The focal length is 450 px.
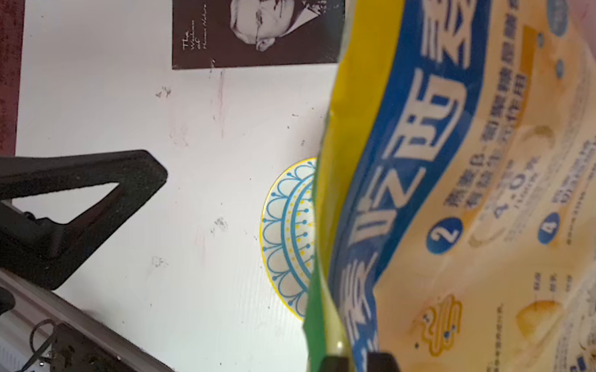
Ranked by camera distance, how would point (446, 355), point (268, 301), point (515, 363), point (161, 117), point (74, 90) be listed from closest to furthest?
point (446, 355)
point (515, 363)
point (268, 301)
point (161, 117)
point (74, 90)

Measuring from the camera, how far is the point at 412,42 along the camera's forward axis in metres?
0.086

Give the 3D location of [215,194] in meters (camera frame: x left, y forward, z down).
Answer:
(0.081, 0.477, 0.006)

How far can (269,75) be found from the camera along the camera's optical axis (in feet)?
1.377

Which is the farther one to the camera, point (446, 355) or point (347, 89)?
point (446, 355)

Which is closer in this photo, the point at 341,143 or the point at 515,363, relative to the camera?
the point at 341,143

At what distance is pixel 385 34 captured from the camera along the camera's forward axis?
0.085 meters

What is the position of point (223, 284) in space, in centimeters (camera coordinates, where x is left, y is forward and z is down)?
(7.2, 48.5, 9.0)

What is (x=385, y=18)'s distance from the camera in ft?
0.276

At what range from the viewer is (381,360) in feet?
0.302

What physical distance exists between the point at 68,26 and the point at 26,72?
11.6 cm

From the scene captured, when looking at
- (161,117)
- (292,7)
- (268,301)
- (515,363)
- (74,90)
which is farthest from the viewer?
(74,90)

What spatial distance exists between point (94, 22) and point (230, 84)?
0.240 m

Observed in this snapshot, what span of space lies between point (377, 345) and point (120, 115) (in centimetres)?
51.3

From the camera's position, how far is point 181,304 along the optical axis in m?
0.526

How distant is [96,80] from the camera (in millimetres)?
578

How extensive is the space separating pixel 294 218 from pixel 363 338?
0.280m

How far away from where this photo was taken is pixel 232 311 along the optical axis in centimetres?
48.1

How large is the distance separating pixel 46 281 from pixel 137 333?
1.330 ft

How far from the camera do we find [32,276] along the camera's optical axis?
0.196m

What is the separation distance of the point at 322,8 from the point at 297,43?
37 mm

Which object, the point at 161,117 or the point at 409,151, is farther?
the point at 161,117

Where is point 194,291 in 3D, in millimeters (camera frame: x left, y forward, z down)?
(106, 511, 101)
